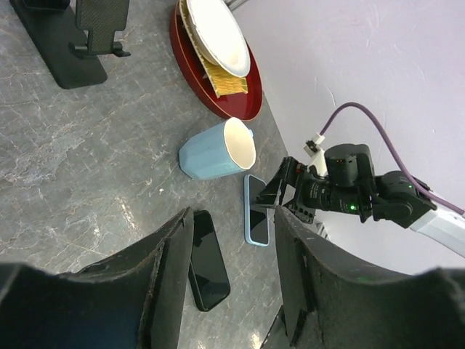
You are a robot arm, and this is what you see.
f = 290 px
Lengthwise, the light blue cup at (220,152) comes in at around 13 centimetres.
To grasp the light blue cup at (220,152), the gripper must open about 7 centimetres.
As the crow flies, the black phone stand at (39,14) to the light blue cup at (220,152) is 28 centimetres.
